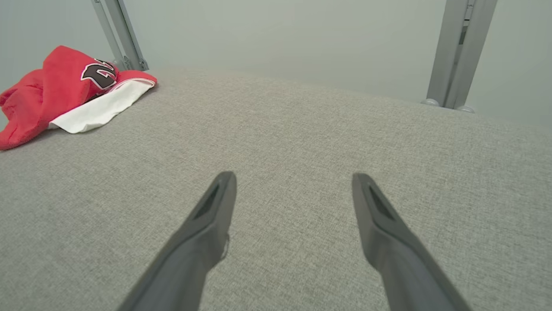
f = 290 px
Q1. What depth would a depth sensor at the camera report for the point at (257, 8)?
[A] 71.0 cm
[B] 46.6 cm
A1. A

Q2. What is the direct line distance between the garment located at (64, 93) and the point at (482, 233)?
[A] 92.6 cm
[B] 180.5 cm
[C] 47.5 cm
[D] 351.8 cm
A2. C

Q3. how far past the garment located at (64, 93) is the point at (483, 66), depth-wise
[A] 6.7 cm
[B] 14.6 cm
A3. B

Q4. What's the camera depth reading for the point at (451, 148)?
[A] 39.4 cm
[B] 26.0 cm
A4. B

